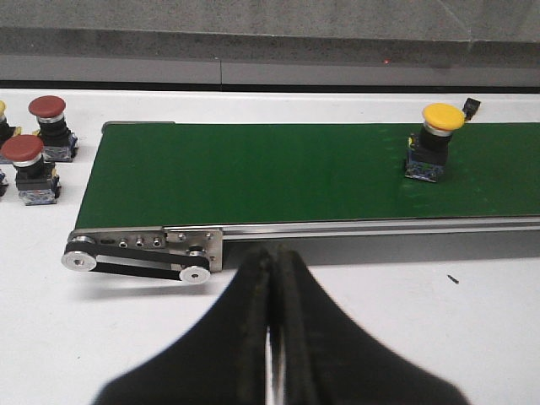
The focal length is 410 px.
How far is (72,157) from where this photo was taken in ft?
1.721

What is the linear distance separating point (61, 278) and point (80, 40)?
0.341 meters

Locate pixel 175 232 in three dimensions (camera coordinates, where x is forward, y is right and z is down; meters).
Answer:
(0.372, -0.086, 0.042)

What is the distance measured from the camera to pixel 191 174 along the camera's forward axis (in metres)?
0.421

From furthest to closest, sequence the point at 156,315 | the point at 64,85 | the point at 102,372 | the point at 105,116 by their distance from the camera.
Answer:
the point at 64,85, the point at 105,116, the point at 156,315, the point at 102,372

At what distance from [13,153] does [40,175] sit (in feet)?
0.125

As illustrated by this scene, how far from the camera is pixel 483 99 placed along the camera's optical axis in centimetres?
69.6

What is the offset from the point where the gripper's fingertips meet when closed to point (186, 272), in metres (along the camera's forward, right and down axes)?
(0.259, -0.075, 0.045)

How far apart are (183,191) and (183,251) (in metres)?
0.058

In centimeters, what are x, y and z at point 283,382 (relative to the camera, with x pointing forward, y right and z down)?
(8.6, 0.3, 4.1)

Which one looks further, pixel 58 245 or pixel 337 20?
pixel 337 20

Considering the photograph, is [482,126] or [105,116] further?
[105,116]

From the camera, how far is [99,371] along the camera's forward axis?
34.8 cm

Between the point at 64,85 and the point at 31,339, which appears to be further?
the point at 64,85

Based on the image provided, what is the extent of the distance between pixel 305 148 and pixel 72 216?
0.872 feet

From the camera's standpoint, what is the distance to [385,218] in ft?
1.302

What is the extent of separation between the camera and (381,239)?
0.473 metres

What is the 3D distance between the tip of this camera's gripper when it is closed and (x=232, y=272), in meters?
0.317

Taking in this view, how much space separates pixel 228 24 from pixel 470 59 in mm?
377

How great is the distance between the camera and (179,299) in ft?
1.311

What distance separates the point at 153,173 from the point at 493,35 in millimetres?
556

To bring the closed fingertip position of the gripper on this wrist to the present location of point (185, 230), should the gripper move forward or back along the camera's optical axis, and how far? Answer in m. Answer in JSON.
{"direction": "forward", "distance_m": 0.255}

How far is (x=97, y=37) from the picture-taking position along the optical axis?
57.5 cm

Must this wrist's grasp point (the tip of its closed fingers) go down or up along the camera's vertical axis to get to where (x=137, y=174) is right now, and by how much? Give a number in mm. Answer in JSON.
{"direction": "up", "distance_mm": 44}

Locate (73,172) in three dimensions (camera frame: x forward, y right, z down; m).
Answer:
(0.506, -0.238, -0.015)

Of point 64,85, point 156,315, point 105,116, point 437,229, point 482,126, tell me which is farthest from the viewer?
point 64,85

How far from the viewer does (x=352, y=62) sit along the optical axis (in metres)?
0.637
